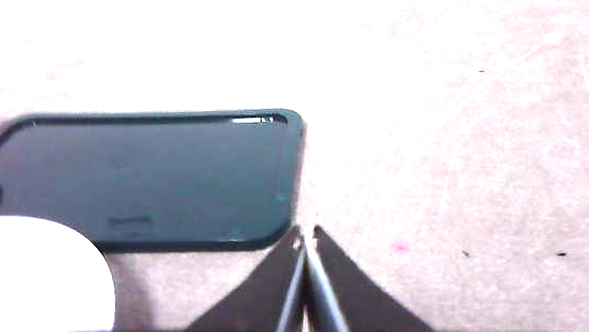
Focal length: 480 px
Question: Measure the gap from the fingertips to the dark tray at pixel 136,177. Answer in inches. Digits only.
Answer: 10.5

